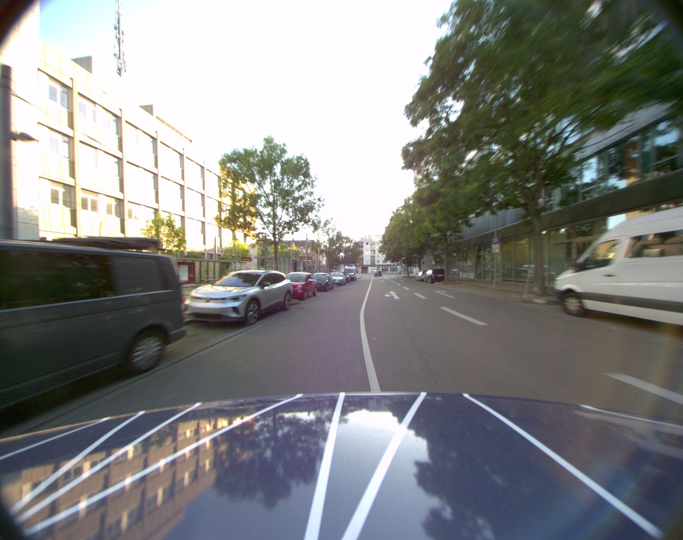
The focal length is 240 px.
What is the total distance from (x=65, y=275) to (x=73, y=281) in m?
0.15

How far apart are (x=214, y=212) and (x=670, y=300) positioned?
13.8 metres

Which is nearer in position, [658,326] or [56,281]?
[56,281]

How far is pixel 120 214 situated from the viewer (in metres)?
27.3

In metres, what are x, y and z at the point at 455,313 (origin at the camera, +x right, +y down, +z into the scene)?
(4.09, 1.48, 8.73)

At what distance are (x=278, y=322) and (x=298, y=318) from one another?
813 millimetres

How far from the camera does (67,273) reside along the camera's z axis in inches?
116

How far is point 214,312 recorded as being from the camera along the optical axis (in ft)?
20.7

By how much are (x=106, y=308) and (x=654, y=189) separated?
14.4 metres

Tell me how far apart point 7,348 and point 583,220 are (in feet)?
59.7

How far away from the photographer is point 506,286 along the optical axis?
17.6 meters

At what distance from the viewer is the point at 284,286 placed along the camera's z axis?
31.7 feet

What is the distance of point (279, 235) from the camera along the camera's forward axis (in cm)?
1334

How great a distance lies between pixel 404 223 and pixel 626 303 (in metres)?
18.8

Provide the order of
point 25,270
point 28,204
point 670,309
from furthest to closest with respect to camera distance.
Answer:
point 28,204 > point 670,309 > point 25,270

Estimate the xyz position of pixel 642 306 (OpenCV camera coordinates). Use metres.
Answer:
(6.31, 0.72, 5.06)

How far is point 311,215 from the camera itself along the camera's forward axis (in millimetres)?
10251

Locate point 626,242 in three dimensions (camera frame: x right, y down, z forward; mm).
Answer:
(6432, -686, 5443)

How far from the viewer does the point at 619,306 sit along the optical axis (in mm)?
5558

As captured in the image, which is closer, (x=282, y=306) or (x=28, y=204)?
(x=282, y=306)

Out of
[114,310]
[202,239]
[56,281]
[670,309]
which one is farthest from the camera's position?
[202,239]

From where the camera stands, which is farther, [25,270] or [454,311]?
[454,311]

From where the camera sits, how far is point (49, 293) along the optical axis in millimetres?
2718
